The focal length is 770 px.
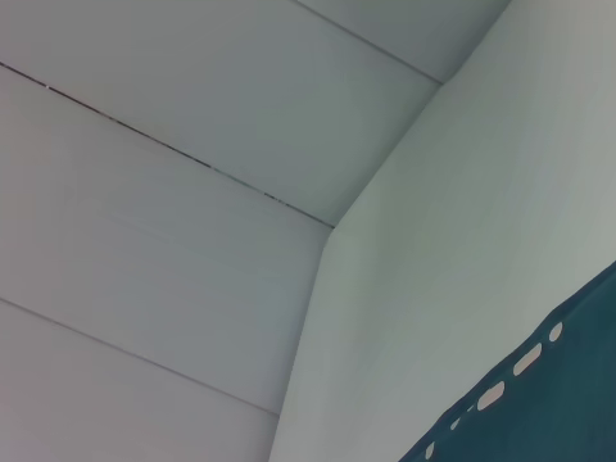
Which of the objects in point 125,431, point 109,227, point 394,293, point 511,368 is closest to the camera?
point 511,368

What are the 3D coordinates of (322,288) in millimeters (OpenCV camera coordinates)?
(24, 95, 1289)

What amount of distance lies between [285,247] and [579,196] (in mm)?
821

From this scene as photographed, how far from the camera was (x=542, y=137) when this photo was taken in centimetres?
71.3

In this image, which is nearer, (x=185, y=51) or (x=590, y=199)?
(x=590, y=199)

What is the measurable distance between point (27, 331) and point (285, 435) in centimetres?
38.5

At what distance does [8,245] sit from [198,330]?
30.1cm

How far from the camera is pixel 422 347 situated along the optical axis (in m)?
0.754

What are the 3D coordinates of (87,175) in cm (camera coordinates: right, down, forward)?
(-35.4, -9.0, 127.8)

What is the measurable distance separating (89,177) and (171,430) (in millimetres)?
436

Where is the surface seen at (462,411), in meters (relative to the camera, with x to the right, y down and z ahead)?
(0.122, 0.143, 0.612)

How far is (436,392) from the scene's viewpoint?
0.677m

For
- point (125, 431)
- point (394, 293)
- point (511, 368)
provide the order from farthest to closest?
point (125, 431) > point (394, 293) > point (511, 368)

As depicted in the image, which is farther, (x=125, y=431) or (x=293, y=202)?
(x=293, y=202)

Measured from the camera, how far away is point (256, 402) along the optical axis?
117.7cm

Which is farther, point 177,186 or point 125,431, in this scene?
point 177,186

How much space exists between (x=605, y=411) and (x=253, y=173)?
98.5 cm

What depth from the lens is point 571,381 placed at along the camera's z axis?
0.489 metres

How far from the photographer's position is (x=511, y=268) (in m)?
0.646

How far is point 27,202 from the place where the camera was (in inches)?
47.77

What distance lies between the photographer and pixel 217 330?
1225 mm

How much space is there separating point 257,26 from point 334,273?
0.404m

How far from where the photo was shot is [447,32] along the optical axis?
1.073 m
